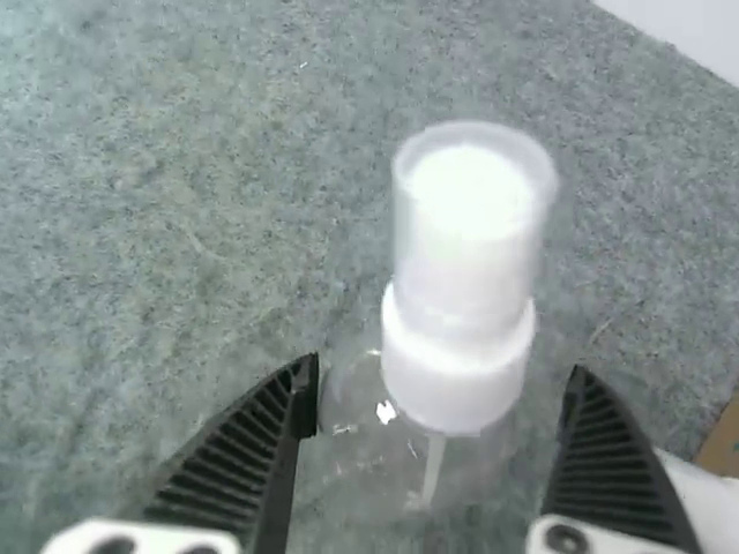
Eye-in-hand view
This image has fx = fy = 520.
[request] how far away is pixel (560, 207) from the camera in this shot
In millimeters, please. No need to be exact. Tell me briefly.
[reply] Pixel (560, 207) sits 265 millimetres from the camera.
[request] I need to know which of pixel (551, 112) and pixel (689, 341) is farther from the camera. Tell me briefly.
[reply] Of pixel (551, 112) and pixel (689, 341), the camera is farther from pixel (551, 112).
[request] Between pixel (560, 207) and pixel (689, 341), how far is it? In millimeters, please. No need to be exact. Tell me briefly.
[reply] The distance of pixel (689, 341) from pixel (560, 207) is about 85 millimetres.
[request] Let me know the depth of pixel (226, 133). In millimeters, please. No need to be exact. Tell me briefly.
[reply] Pixel (226, 133) sits 266 millimetres from the camera.
[request] In this picture, how far from the camera is pixel (66, 242)? In millimeters, please. No need to be exact. Tell me briefly.
[reply] The estimated depth of pixel (66, 242) from the camera is 232 millimetres.
